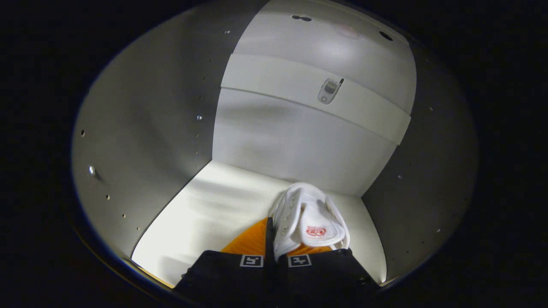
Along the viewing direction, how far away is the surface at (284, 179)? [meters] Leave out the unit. 0.250
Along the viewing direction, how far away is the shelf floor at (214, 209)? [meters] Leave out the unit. 0.147
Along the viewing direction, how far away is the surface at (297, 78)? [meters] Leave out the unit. 0.160
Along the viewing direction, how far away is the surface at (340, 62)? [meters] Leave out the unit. 0.138
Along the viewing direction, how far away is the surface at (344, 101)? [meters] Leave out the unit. 0.170
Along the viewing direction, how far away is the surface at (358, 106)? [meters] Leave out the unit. 0.171
